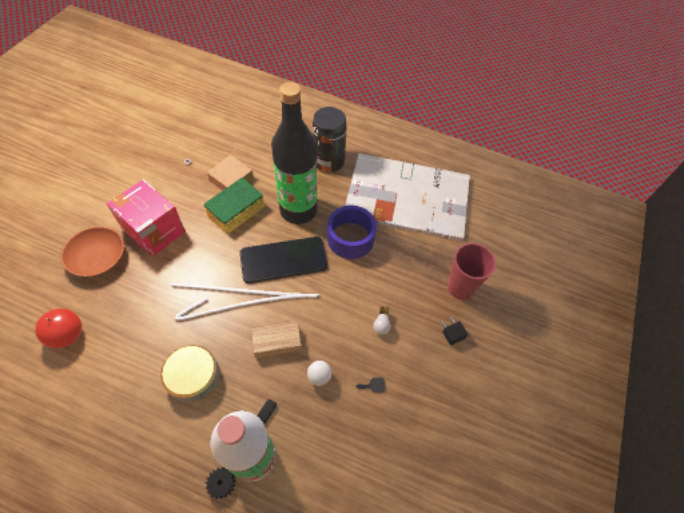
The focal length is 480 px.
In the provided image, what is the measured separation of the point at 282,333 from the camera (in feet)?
2.658

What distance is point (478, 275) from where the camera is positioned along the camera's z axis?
863 mm

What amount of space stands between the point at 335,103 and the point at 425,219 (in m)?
0.388

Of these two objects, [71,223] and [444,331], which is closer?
[444,331]

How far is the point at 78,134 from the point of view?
3.458 ft

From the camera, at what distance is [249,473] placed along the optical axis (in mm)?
644

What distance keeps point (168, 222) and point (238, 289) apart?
0.575 ft

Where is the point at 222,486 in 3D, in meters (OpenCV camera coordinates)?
(-0.170, 0.331, 0.698)

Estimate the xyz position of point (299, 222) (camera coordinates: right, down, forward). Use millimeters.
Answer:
(-82, -68, 950)

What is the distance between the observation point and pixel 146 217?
0.852m

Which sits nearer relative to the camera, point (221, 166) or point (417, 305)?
point (417, 305)

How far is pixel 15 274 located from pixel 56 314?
0.562 ft

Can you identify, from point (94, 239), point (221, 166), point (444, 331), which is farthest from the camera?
point (221, 166)

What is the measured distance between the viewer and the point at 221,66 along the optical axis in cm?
118.7

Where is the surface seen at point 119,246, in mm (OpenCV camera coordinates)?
(-407, -19, 900)

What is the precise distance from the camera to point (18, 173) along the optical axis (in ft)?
3.262

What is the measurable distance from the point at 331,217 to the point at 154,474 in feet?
1.667

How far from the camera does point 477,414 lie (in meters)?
0.774

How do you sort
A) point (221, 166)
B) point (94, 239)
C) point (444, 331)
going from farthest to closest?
point (221, 166) → point (94, 239) → point (444, 331)

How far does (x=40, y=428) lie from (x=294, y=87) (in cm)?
64.1

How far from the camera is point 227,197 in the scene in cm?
93.3

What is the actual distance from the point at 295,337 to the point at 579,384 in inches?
19.43

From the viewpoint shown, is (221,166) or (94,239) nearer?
(94,239)
